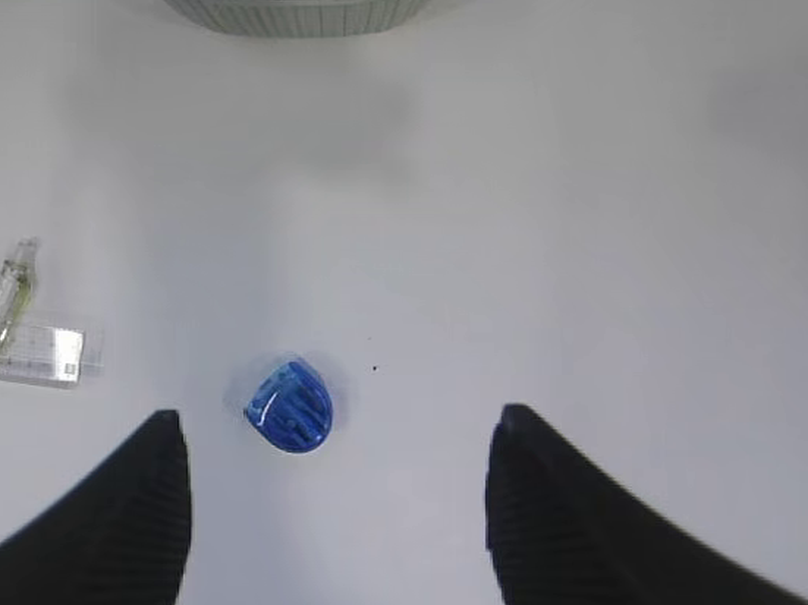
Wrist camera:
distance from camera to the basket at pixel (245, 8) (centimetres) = 29.9
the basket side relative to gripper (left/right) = left
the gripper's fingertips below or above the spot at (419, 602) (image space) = above
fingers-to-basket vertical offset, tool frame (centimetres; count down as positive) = -5.1
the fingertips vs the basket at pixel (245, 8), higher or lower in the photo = lower
